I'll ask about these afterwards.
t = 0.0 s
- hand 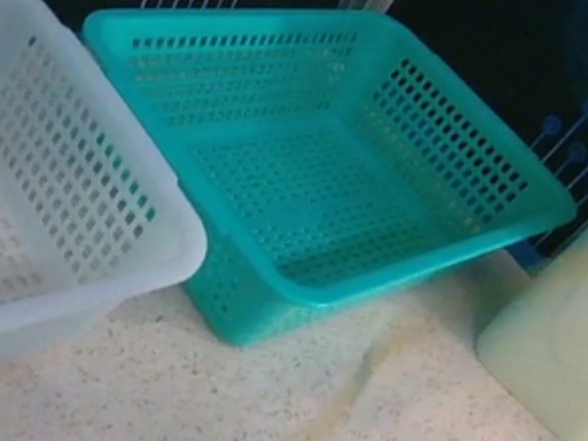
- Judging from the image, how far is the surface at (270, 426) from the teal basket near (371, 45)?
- 39.5 centimeters
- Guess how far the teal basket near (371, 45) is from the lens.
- 74.5 centimeters
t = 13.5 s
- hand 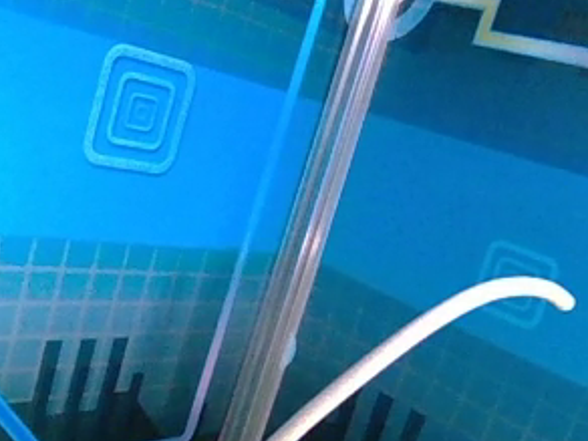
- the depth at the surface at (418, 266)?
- 88.9 centimeters
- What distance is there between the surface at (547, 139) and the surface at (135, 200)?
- 41.2 centimeters
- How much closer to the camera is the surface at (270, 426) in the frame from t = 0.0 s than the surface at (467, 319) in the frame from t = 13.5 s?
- 35.7 centimeters
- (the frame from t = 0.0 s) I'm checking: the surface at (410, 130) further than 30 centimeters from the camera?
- yes
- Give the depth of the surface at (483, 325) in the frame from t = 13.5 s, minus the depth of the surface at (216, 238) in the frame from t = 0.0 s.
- 37.9 centimeters
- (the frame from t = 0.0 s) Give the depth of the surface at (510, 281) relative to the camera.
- 74.0 centimeters
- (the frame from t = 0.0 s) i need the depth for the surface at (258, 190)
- 64.9 centimeters
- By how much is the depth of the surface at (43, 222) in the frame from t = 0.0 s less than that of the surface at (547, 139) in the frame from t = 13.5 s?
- 31.8 centimeters
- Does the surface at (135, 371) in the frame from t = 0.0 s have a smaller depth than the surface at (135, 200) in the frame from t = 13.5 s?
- yes
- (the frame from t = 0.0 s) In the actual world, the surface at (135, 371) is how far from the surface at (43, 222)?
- 11.4 centimeters
